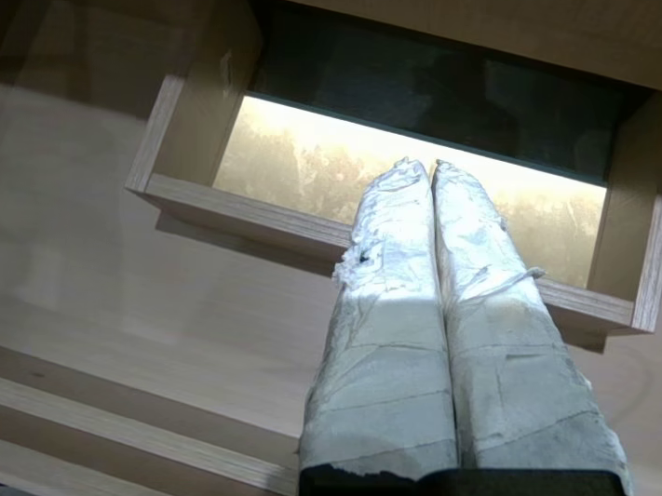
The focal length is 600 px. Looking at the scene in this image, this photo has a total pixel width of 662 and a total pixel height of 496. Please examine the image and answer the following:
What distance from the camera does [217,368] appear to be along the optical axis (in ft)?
1.939

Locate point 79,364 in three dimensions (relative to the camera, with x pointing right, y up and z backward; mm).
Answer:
(-240, -111, -605)

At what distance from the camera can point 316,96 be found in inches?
24.94

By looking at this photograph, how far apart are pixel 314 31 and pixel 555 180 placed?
301 millimetres

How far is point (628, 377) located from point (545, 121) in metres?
0.264

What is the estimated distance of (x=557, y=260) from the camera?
57.6cm

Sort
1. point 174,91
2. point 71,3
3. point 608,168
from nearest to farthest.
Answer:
point 174,91 → point 608,168 → point 71,3

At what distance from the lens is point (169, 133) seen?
0.509m

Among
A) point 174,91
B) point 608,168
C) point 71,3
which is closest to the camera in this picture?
point 174,91

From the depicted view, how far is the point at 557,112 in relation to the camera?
23.70 inches

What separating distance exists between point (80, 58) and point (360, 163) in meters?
0.325

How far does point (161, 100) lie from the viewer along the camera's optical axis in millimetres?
507

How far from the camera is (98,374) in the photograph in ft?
1.976

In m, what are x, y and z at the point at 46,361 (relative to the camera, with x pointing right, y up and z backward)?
(-0.271, -0.108, -0.603)

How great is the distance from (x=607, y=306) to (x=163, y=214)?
1.395ft

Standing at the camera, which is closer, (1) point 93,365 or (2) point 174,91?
(2) point 174,91

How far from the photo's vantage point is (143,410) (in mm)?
543

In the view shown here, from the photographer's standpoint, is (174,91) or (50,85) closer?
(174,91)

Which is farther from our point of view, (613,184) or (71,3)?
(71,3)

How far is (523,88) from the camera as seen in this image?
610 mm

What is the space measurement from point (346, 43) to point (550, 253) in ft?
1.007

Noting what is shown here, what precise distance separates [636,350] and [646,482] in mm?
119

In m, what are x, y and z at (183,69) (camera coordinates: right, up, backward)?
(-0.123, 0.151, -0.511)
